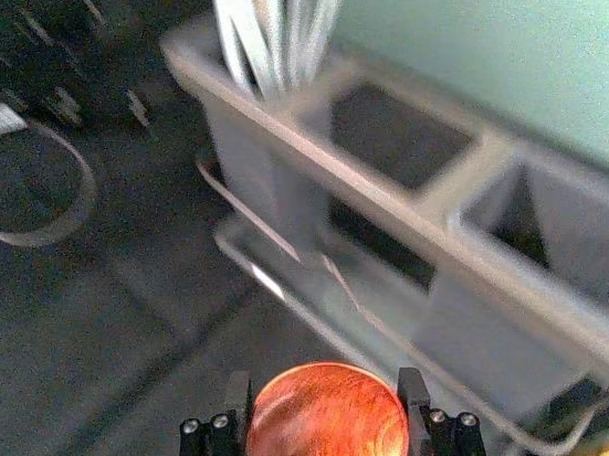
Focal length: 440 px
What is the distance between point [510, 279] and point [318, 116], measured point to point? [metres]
0.100 metres.
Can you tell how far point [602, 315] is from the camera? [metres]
0.122 metres.
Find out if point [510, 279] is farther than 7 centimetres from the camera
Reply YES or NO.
YES.
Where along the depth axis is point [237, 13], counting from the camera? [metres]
0.180 metres.
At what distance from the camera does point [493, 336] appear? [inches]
6.6 inches.
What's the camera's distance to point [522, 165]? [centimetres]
16.1 centimetres.
